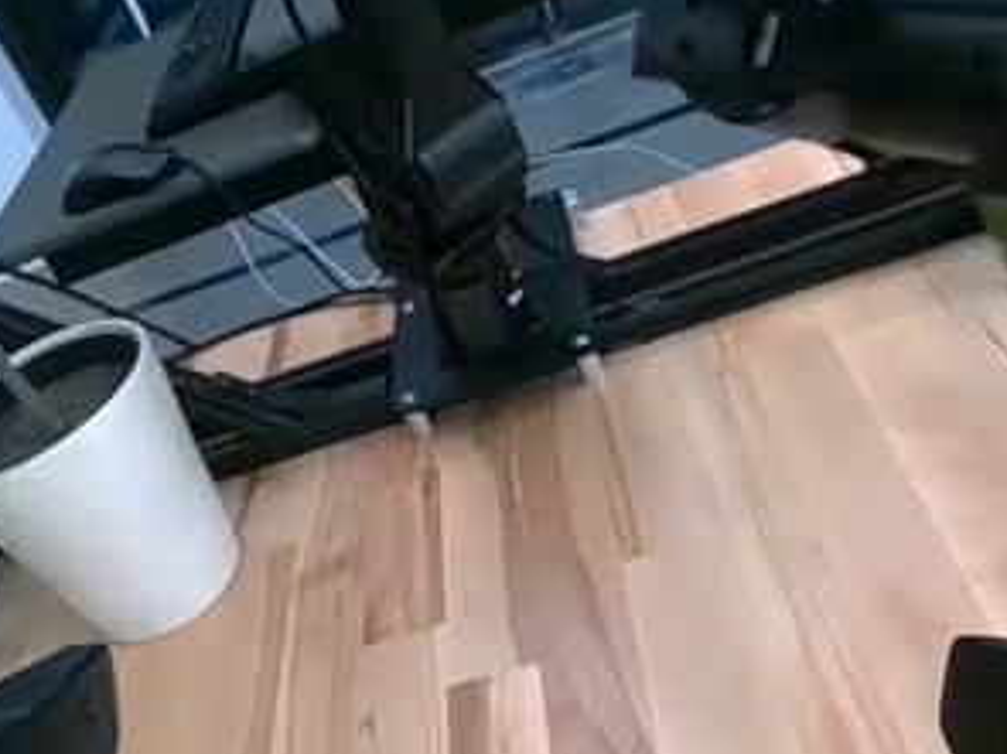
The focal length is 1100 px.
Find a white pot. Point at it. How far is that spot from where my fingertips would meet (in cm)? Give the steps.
Where the fingertips would meet: at (542, 681), depth ~ 10.9 cm
White pot: at (90, 479), depth ~ 52.9 cm
Forward = object depth - fingertip depth = 52.9 - 10.9 = 42.0 cm
Right of the fingertips ~ -17.7 cm
Down from the fingertips ~ -2.6 cm
Distance = sqrt(forward**2 + right**2 + down**2) = sqrt(42.0**2 + (-17.7)**2 + (-2.6)**2) = 45.7 cm
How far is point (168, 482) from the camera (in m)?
0.565
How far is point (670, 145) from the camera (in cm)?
282.1
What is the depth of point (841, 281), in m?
0.623
